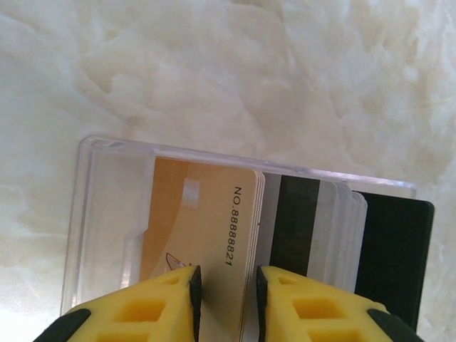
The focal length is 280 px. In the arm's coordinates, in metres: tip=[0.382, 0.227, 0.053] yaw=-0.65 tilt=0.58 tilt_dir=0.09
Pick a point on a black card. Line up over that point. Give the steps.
Black card: pixel (397, 228)
Going straight down, the gripper lands at: (230, 279)
Offset right in the picture ≈ 0.060 m
Offset up in the picture ≈ 0.015 m
Picture right, in the arm's axes = (cos(yaw), sin(yaw)) = (cos(-0.65), sin(-0.65)) = (0.796, -0.605)
Picture up, in the arm's axes = (-sin(yaw), cos(yaw)) = (0.605, 0.796)
Move = offset right × picture right + offset up × picture up = 0.060 × (0.796, -0.605) + 0.015 × (0.605, 0.796) = (0.057, -0.024) m
New position = tip + move = (0.382, 0.227) + (0.057, -0.024) = (0.439, 0.203) m
Length of the move = √(0.057² + (-0.024)²) = 0.062 m
Lined up before the move (within 0.02 m)? 0.062 ≥ 0.02, so no
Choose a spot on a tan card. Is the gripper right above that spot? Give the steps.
Tan card: pixel (206, 208)
Going straight down, the gripper lands at: (230, 279)
Offset right in the picture ≈ -0.005 m
Offset up in the picture ≈ 0.024 m
Picture right, in the arm's axes = (cos(yaw), sin(yaw)) = (cos(-0.65), sin(-0.65)) = (0.796, -0.605)
Picture up, in the arm's axes = (-sin(yaw), cos(yaw)) = (0.605, 0.796)
Move = offset right × picture right + offset up × picture up = -0.005 × (0.796, -0.605) + 0.024 × (0.605, 0.796) = (0.011, 0.022) m
New position = tip + move = (0.382, 0.227) + (0.011, 0.022) = (0.393, 0.249) m
Length of the move = √(0.011² + 0.022²) = 0.025 m
Lined up (within 0.02 m)? 0.025 ≥ 0.02, so no
